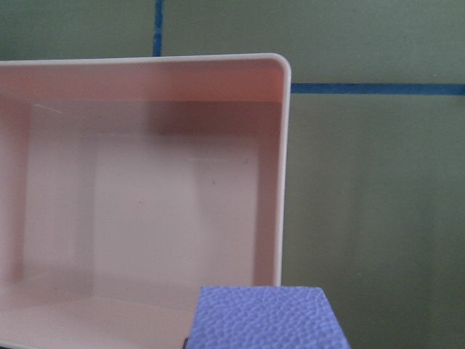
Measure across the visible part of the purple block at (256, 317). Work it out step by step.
True size ~ 4.7 cm
Edge pixels: (195, 317), (335, 317)
Apparent size = 335 - 195 = 140 px
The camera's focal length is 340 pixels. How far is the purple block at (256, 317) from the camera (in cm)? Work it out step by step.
Distance = focal length * true size / apparent size = 340 * 4.7 / 140 = 11.4 cm
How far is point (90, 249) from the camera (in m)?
0.381
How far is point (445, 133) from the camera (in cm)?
30.2
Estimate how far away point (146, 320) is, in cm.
33.6
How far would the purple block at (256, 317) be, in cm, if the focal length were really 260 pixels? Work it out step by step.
Distance = focal length * true size / apparent size = 260 * 4.7 / 140 = 8.7 cm
